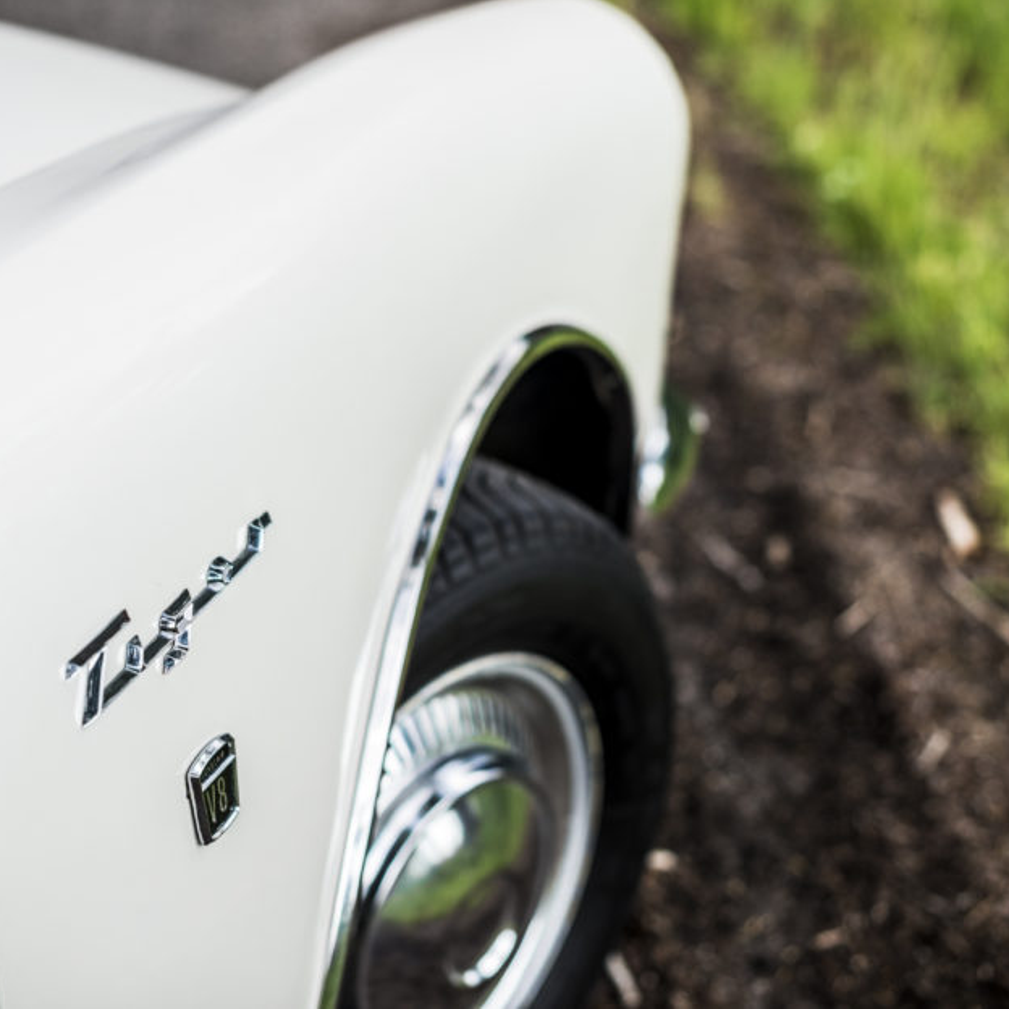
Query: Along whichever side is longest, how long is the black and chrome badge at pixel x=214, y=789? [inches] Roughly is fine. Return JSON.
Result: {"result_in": 2}
